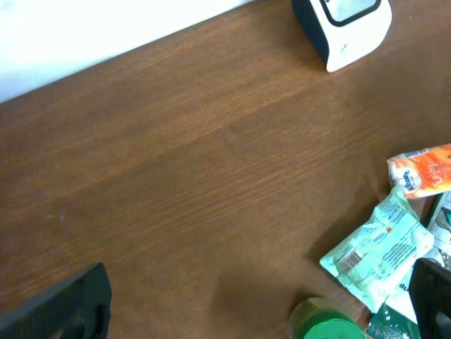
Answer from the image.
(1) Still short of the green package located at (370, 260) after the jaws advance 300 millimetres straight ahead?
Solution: no
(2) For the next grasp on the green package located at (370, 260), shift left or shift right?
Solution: Horizontally, the green package located at (370, 260) is offset from the gripper to the right.
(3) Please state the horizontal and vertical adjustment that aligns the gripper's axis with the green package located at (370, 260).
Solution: To line the gripper up with the green package located at (370, 260) in its own frame, it should move 121 millimetres to the right and 167 millimetres down.
